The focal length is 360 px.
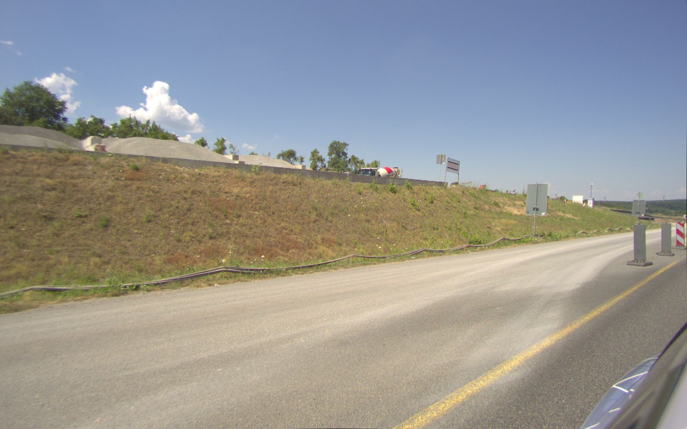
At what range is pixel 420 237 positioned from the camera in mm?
18124

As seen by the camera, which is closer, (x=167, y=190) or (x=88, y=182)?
(x=88, y=182)

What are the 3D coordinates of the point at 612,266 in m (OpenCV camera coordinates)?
(7.80, 1.53, 10.12)

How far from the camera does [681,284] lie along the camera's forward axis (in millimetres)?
7606

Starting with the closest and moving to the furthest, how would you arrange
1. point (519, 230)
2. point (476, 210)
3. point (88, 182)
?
point (88, 182) < point (519, 230) < point (476, 210)

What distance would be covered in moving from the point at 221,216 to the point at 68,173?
4.88m

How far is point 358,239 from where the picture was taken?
15.2 metres

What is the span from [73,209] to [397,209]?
1491 centimetres

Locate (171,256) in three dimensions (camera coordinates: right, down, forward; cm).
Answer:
(-481, 126, 1019)

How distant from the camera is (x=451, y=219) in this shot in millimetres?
22125

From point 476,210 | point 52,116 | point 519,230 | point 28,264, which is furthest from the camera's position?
point 52,116

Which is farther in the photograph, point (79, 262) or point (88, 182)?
point (88, 182)

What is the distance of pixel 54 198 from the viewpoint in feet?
34.2

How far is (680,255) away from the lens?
12.7m

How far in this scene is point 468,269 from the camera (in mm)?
9379

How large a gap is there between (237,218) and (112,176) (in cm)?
444

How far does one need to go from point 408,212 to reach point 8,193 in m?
16.8

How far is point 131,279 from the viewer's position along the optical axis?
779cm

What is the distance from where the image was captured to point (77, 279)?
8.09m

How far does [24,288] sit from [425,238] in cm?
1544

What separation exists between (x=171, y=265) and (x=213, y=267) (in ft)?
3.57

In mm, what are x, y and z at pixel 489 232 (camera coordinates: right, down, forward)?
(9471, 1347, 22332)

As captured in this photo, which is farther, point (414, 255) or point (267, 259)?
point (414, 255)
